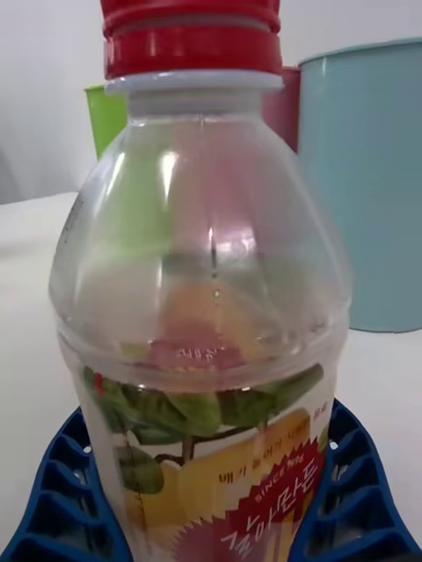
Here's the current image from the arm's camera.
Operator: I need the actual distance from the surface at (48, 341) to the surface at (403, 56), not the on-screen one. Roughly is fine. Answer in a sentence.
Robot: Taking depth into account, the surface at (48, 341) and the surface at (403, 56) are 350 mm apart.
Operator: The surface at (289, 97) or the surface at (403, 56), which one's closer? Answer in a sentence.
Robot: In this photo, of the surface at (403, 56) and the surface at (289, 97), the one closer to the camera is the surface at (403, 56).
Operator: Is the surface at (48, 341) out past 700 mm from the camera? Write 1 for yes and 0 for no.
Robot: 0
